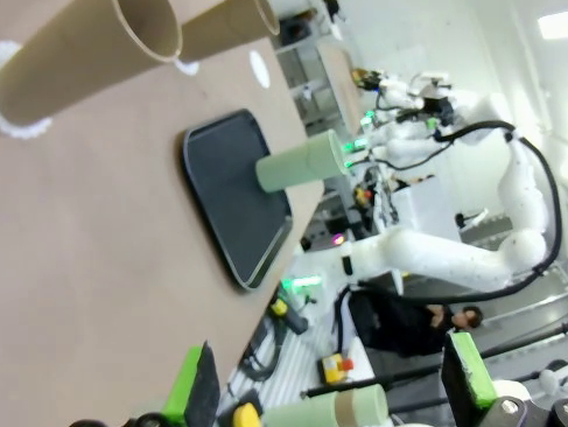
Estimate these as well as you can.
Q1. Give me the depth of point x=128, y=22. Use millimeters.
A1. 316mm

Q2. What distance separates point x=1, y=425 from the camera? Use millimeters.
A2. 232mm

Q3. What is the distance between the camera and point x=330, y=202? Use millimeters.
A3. 2910mm

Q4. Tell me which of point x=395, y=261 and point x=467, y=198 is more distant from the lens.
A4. point x=467, y=198

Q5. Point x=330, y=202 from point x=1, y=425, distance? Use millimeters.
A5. 2738mm

